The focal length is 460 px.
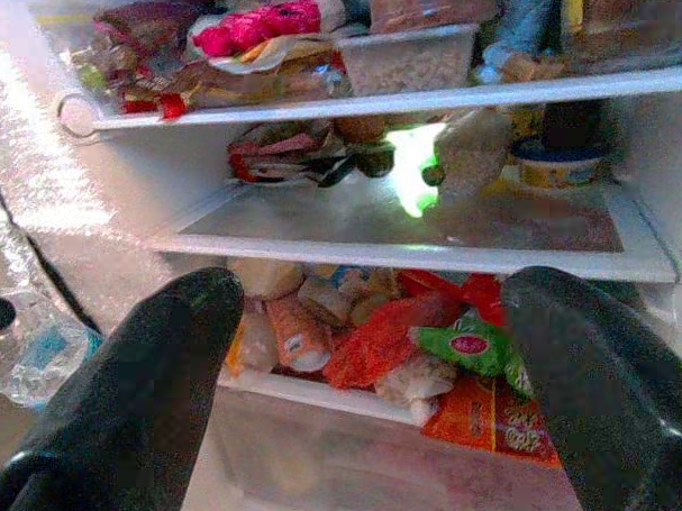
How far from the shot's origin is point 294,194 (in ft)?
2.198

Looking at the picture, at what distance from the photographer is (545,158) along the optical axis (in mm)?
544

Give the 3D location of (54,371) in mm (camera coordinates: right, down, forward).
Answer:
(-146, 59, 233)

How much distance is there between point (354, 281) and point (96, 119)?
351mm

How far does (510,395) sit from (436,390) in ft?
0.257

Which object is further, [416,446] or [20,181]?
[416,446]

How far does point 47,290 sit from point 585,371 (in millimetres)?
529

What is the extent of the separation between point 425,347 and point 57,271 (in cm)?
38.7

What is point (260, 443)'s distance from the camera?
2.316ft

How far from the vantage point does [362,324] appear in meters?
0.581

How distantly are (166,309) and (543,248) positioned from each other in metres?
0.419

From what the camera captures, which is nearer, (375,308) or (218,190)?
(375,308)

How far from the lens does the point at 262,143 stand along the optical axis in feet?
2.320

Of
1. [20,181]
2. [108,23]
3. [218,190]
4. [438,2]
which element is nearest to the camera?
[438,2]

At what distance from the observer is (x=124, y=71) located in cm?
46.1

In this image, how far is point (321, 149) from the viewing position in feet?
2.162

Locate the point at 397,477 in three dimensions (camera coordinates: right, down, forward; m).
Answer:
(0.077, 0.302, 0.629)

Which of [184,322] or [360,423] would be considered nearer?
[184,322]

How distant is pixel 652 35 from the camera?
297mm

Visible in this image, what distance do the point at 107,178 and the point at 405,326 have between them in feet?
1.227

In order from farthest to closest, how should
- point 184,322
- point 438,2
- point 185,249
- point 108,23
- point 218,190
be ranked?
point 218,190 > point 185,249 > point 108,23 > point 438,2 > point 184,322

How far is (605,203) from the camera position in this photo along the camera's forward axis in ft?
1.635

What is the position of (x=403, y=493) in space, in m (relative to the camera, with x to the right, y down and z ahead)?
(0.087, 0.329, 0.639)
